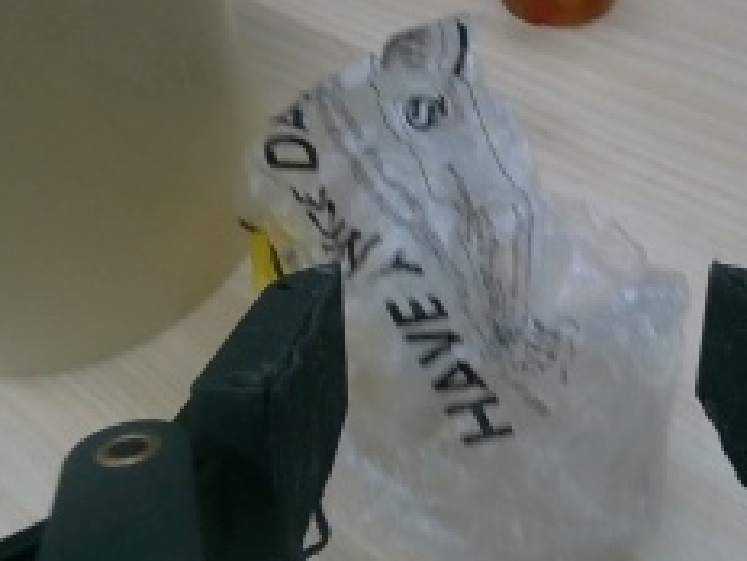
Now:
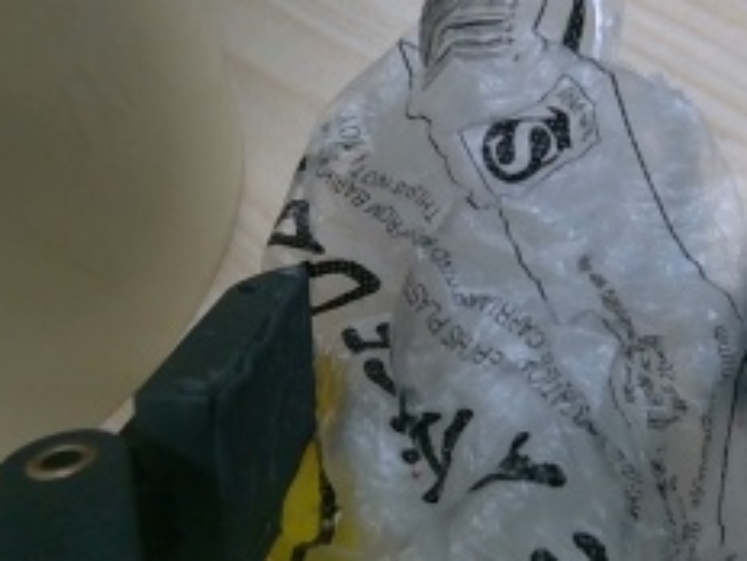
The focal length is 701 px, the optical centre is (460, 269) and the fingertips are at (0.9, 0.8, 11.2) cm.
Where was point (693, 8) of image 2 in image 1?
[534, 67]
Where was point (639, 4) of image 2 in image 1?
[502, 67]
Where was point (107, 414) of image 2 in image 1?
[182, 312]
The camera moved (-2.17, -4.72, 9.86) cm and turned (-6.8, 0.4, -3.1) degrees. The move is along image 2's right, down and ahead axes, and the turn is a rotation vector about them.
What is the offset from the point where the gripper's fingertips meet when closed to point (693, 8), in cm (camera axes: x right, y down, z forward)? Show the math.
Same point in image 1: (534, 67)
Lens distortion: small
Without the rotation = (534, 67) rotated by (6.8, -0.4, 3.1) degrees = (546, -22)
Shift in x = 546 - 693 = -147 px
Pixels from centre = 546 - 460 = 86 px
Depth = (focal length * move right - pixels from centre * move ahead) / shift = (701 * (-2.17) - 86 * 9.86) / (-147) = (-1521.17 - 847.96) / (-147) = -2369.13 / (-147) = 16.1 cm
Right of the camera = (x - centre x) * depth / focal length = (693 - 460) * 16.1 / 701 = 5.4 cm
Down from the camera = (y - centre y) * depth / focal length = (8 - 269) * 16.1 / 701 = -6.0 cm
From the fingertips = (right, down, depth) - fingertips = (5.4, -6.0, 16.1) - (0.9, 0.8, 11.2) = (4.5, -6.8, 4.9) cm
Is that point where the fingertips would close? no
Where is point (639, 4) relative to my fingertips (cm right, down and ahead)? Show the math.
Same point in image 1: (502, 67)
Lens distortion: small
Without the rotation = (502, 67) rotated by (6.8, -0.4, 3.1) degrees = (512, -24)
Shift in x = 512 - 639 = -127 px
Pixels from centre = 512 - 460 = 52 px
Depth = (focal length * move right - pixels from centre * move ahead) / shift = (701 * (-2.17) - 52 * 9.86) / (-127) = (-1521.17 - 512.72) / (-127) = -2033.89 / (-127) = 16.0 cm
Right of the camera = (x - centre x) * depth / focal length = (639 - 460) * 16.0 / 701 = 4.1 cm
Down from the camera = (y - centre y) * depth / focal length = (4 - 269) * 16.0 / 701 = -6.0 cm
From the fingertips = (right, down, depth) - fingertips = (4.1, -6.0, 16.0) - (0.9, 0.8, 11.2) = (3.2, -6.8, 4.8) cm
Is that point where the fingertips would close? no
